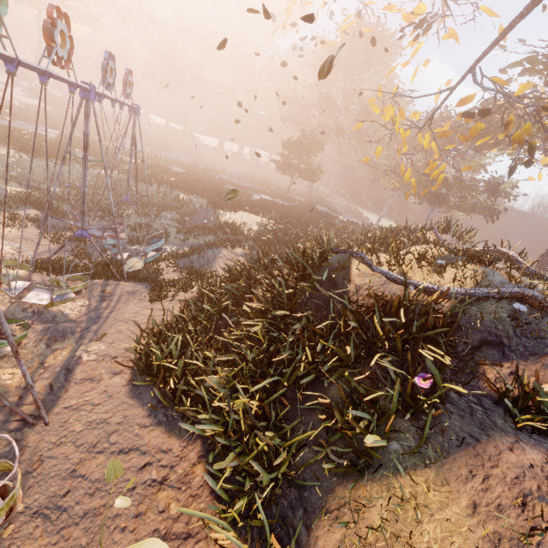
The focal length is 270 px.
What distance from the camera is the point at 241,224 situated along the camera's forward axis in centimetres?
1942

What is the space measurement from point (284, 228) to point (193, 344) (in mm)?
14150

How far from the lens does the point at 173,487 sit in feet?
17.1

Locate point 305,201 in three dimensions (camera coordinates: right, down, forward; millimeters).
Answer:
(4990, -11553, 43750)

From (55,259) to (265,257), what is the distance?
7932mm

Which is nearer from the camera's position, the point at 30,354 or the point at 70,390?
the point at 70,390

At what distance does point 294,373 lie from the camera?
19.3 ft

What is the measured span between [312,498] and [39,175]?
76.4ft

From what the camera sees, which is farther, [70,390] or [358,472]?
[70,390]

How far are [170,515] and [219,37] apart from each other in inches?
2636

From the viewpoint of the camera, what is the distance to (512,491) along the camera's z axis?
11.8 ft

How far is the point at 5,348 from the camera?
6.41 m

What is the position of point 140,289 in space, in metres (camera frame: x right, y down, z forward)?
(-5.09, 0.61, 10.48)

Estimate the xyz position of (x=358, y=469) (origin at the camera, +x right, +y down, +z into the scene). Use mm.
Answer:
(1395, 3236, 4531)

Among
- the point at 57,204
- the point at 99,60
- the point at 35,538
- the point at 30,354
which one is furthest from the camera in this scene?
the point at 99,60

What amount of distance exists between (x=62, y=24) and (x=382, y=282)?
9.29 meters

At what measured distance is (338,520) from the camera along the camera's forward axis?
441 cm

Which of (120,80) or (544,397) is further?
(120,80)

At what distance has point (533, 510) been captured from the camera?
3416 mm

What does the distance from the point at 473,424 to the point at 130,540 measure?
19.6ft

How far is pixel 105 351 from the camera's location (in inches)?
293

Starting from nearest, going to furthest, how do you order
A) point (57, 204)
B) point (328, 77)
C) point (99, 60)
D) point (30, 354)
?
1. point (30, 354)
2. point (57, 204)
3. point (328, 77)
4. point (99, 60)

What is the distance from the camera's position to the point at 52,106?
41.6 metres
